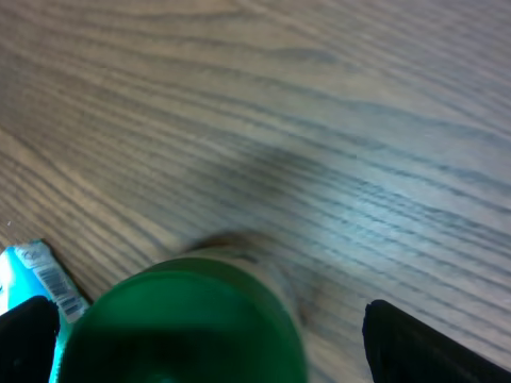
Told to pick the object farther right in the photo, which should the robot choose: the green lid located at 191,323 or the teal packet located at 25,275?
the green lid

If you're looking at the teal packet located at 25,275 in the image and want to look at the green lid located at 191,323 next, which way do you shift your gaze, right or left?
right

